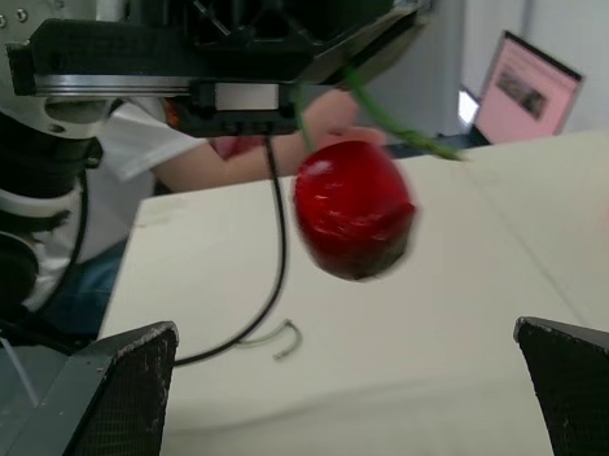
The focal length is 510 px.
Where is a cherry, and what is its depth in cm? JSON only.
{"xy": [355, 210], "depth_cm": 9.5}
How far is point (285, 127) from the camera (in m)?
0.138
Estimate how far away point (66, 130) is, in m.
0.242
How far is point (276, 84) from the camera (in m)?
0.126
